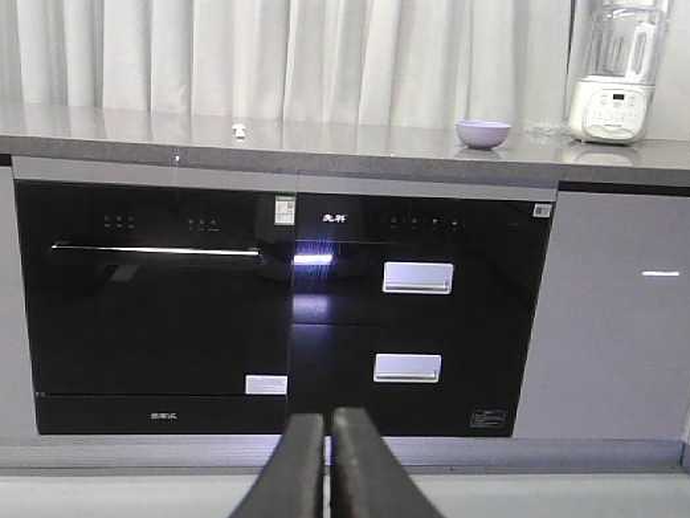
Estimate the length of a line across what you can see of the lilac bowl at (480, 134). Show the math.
Real span ≈ 11.6 cm
Edges: (456, 133), (507, 137)
Apparent span = √((507 - 456)² + (137 - 133)²) = 51 px
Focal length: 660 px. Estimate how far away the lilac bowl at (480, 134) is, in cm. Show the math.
Distance = focal length × real span / apparent span = 660 × 11.6 / 51 = 150.1 cm
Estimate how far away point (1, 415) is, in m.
1.557
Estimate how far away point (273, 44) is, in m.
1.917
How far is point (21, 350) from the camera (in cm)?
150.0
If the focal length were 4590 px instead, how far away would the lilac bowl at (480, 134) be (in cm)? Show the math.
Distance = focal length × real span / apparent span = 4590 × 11.6 / 51 = 1044.0 cm
